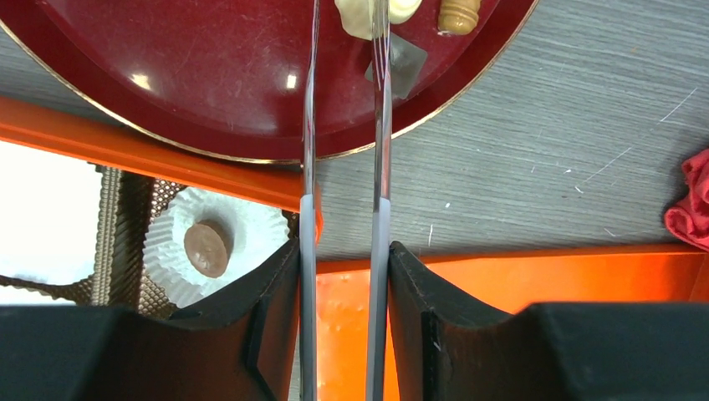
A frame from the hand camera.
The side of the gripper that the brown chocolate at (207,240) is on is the left.
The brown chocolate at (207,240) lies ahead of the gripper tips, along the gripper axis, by four centimetres.
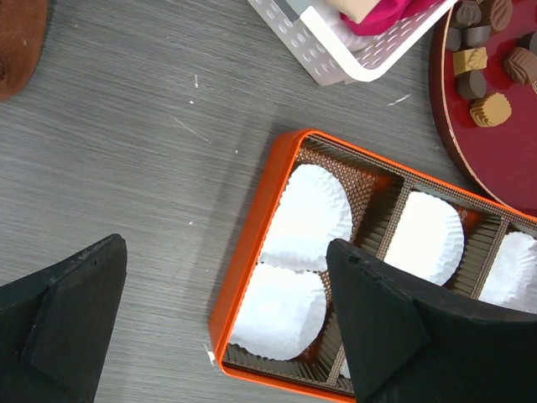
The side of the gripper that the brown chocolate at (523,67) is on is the right.
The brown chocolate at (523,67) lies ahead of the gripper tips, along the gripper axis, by twenty-two centimetres.
